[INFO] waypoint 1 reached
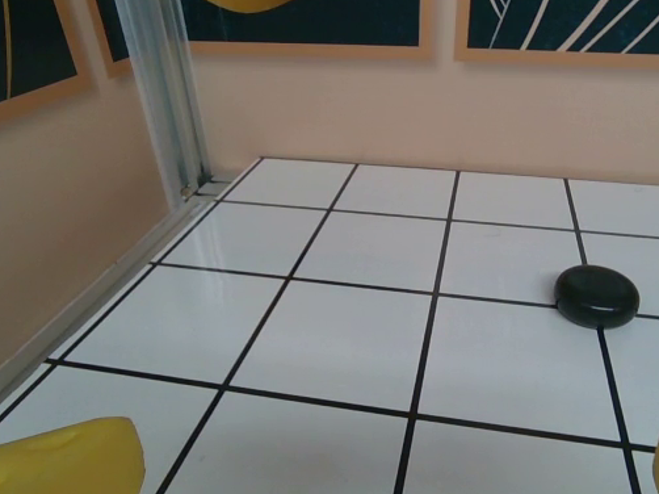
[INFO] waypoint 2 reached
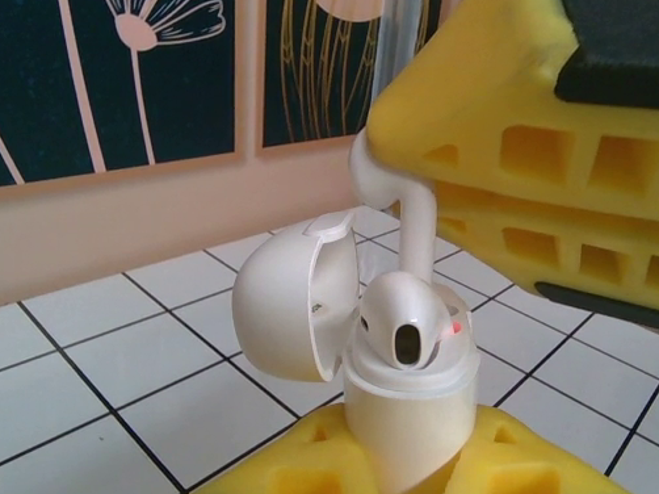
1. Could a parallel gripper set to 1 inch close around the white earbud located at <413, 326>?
Yes.
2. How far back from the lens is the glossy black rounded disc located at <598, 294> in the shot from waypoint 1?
Looks like 12.1 inches.
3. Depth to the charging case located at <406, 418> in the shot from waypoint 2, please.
Around 2.8 inches.
